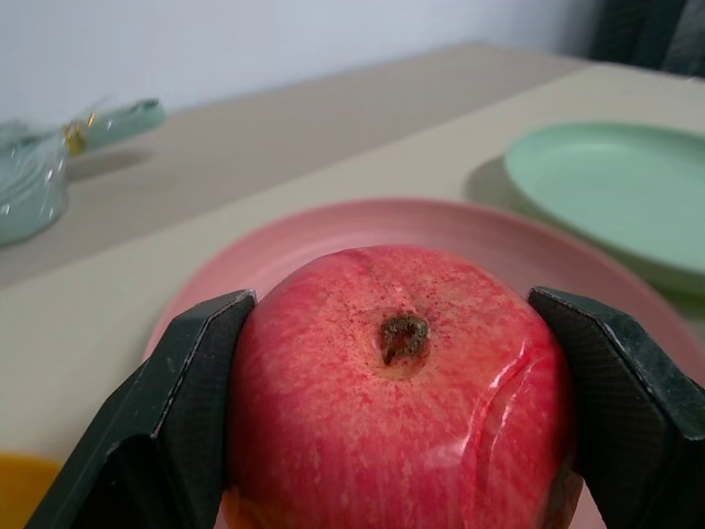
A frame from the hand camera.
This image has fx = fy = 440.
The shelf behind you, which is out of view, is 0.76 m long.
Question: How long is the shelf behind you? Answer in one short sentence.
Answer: The shelf is 0.76 m long.

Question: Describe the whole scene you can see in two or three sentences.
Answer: A round red fruit, which looks like a pomegranate or an apple, sits between two black gripper fingers in front of a pink plate. A mint green plate is to the right on a pale surface, and a light blue-green object with a gold tie is at the left. Part of something orange-yellow shows at the lower left edge.

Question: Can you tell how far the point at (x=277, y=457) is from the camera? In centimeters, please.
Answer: 6.6 cm

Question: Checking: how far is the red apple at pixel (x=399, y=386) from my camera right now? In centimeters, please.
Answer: 7.0 cm

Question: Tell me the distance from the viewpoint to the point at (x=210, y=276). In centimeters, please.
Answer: 20.0 cm

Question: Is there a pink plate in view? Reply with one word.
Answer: Yes

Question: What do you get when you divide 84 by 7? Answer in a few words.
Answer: It is 12

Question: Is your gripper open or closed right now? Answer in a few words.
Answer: Open, around an object

